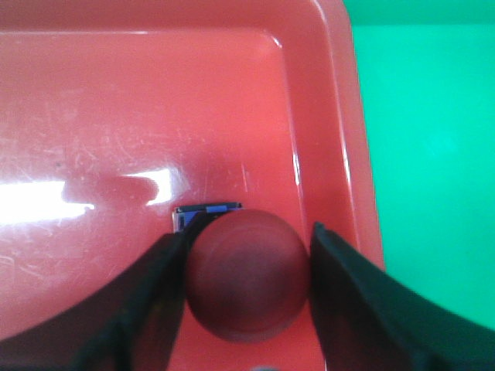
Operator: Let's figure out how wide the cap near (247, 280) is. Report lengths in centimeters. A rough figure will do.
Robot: 4 cm
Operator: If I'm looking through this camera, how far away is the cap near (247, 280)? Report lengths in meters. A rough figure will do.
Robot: 0.11 m
